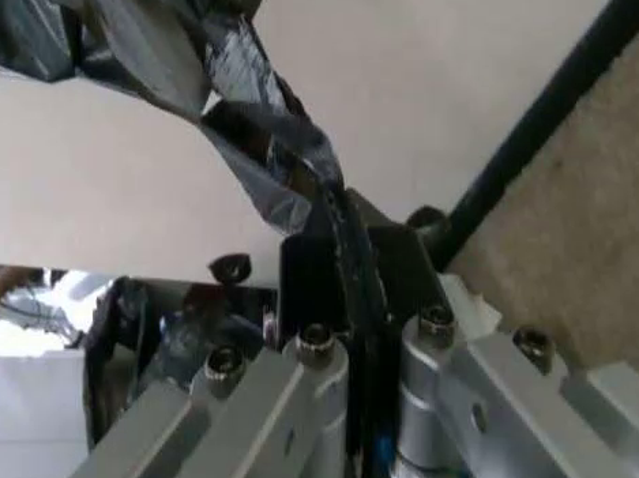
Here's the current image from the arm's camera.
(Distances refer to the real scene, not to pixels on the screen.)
The estimated distance from the point at column 583, row 358 to the point at column 119, row 174 is 0.563 m.
A string stretched from the point at column 44, row 230 to the point at column 408, row 150 would measure 0.480 m.
The point at column 579, row 56 has a depth from the camera of 0.501 m.
The point at column 611, row 213 has a depth from the camera of 0.502 m.
Of the point at column 308, row 259 and the point at column 119, row 174, the camera is closer to the point at column 308, row 259.
In camera coordinates, the point at column 44, row 230 has a depth of 0.555 m.
From the lens, the point at column 408, row 150 is about 0.564 m away.
In camera coordinates, the point at column 583, row 358 has a depth of 0.524 m.
